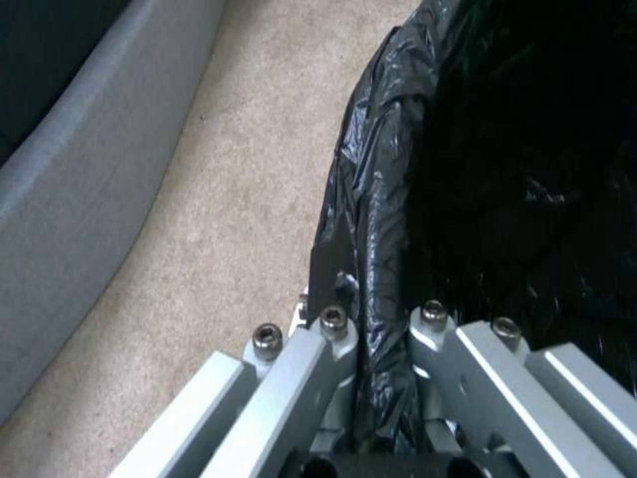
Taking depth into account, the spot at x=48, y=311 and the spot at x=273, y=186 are 334 mm apart.
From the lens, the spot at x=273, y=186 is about 532 mm away.
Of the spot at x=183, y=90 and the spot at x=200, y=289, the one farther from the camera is the spot at x=183, y=90.
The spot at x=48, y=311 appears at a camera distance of 426 mm.
